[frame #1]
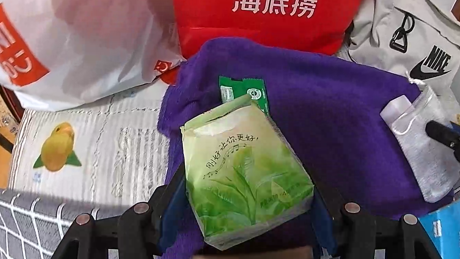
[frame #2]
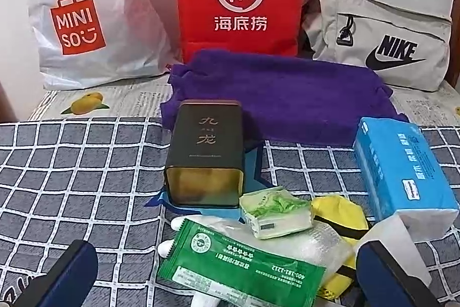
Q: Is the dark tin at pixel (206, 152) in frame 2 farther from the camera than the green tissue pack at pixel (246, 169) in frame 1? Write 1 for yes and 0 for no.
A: 1
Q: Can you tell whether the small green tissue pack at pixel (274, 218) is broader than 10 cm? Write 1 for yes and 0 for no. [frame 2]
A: 0
